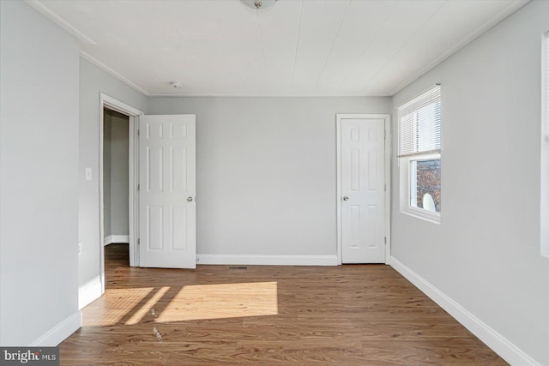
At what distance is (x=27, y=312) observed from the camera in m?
1.83

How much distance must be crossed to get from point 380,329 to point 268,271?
1.71 m

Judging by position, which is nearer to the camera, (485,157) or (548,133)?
(548,133)

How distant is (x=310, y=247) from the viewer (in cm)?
402

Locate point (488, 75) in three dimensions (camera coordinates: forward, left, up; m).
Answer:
(2.13, -1.61, 0.82)

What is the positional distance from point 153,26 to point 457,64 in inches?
101

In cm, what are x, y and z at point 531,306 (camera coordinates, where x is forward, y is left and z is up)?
(176, -160, -77)

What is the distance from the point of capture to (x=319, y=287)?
3.19m

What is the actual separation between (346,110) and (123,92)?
2.88 m

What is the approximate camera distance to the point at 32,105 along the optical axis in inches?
73.4

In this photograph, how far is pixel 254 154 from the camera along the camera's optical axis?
3.99 metres

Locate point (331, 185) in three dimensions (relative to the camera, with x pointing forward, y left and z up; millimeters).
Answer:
(3992, -806, -36)

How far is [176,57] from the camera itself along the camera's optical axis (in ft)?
8.80

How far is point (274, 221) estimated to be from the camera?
4016 mm

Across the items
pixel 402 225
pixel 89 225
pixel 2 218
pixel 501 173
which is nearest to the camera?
pixel 2 218

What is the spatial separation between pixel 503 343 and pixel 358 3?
2.52 meters

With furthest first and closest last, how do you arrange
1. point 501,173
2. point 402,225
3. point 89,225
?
point 402,225
point 89,225
point 501,173

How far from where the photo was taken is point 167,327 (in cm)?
233

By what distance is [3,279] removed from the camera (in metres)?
1.67

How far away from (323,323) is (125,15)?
2.83 metres

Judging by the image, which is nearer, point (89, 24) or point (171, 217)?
point (89, 24)

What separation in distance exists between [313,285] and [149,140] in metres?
2.83

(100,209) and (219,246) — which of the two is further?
(219,246)
